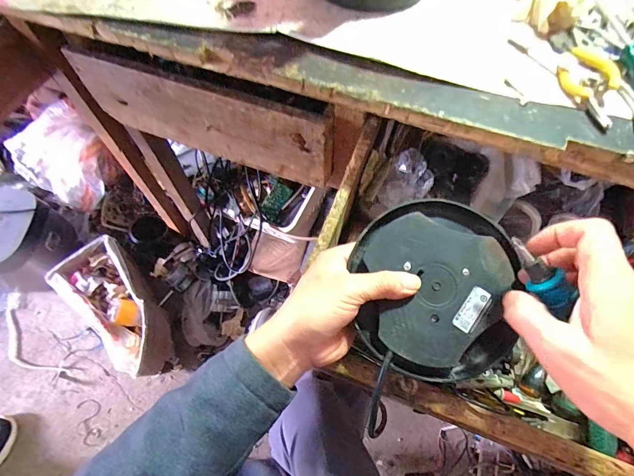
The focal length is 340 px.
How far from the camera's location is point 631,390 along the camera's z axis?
0.614 ft

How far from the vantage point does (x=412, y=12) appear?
0.389 m

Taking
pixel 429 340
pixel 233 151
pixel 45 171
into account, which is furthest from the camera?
pixel 45 171

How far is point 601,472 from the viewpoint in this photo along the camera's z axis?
0.897 ft

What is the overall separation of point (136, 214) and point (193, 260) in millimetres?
270

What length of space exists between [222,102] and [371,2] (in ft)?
0.688

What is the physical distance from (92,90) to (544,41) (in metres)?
0.629

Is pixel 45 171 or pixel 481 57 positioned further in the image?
pixel 45 171

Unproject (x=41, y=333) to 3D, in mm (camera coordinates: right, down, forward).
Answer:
(-811, 281, 1012)

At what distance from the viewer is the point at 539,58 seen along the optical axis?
351 millimetres

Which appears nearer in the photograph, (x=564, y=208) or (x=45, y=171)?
(x=564, y=208)

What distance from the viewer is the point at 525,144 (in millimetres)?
307

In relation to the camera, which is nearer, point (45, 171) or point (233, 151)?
point (233, 151)

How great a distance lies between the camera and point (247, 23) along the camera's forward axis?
378 millimetres

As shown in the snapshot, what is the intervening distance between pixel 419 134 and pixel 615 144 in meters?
0.210

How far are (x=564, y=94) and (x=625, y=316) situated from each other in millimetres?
229

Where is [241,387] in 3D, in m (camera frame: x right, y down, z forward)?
(-0.059, 0.117, 0.269)

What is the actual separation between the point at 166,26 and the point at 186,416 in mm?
390

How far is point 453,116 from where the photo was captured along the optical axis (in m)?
0.317

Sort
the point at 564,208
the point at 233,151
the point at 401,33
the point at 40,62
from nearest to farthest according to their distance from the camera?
the point at 401,33 < the point at 564,208 < the point at 233,151 < the point at 40,62

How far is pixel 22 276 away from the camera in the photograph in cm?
104.0

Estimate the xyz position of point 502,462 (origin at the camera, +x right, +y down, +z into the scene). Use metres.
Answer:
(0.439, 0.530, 0.813)

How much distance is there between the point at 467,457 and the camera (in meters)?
0.870
